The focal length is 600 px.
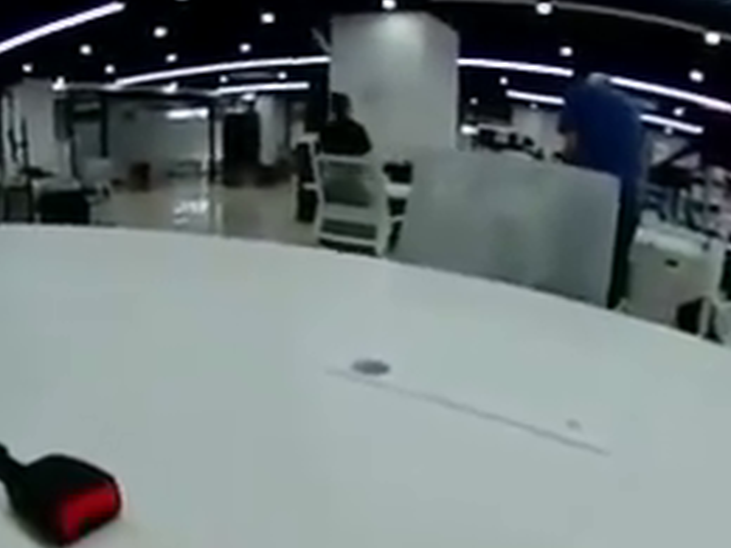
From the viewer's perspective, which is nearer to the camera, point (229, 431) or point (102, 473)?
point (102, 473)

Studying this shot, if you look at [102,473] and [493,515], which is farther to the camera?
[493,515]

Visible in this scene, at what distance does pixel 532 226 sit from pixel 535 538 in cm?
91.9

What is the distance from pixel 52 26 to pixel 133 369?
6170mm

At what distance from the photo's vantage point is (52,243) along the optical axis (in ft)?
4.26

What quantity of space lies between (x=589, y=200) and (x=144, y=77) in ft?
19.87

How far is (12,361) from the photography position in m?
0.56

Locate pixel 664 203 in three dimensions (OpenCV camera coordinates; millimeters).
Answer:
(2810, -825, 5083)

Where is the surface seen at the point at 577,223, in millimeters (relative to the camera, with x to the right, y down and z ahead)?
(435, -124, 1172)

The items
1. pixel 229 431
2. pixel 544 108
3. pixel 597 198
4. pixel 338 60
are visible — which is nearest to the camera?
pixel 229 431

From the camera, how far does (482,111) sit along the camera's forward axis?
21.073 ft

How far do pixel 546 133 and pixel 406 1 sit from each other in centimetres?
200.9

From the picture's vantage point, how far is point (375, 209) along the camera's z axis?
3098 mm

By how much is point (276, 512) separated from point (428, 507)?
0.342 ft

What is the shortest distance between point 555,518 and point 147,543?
0.911 feet

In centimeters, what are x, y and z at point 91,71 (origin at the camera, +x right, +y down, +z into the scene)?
(-283.8, -244.8, 594.0)

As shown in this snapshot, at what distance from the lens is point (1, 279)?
0.93m

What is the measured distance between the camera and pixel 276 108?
6.23 metres

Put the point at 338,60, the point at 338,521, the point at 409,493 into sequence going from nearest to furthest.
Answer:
the point at 338,521
the point at 409,493
the point at 338,60

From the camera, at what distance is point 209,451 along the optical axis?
1.362 ft

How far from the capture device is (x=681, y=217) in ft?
16.32

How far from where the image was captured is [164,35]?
6.12 m

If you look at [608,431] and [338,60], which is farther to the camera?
[338,60]
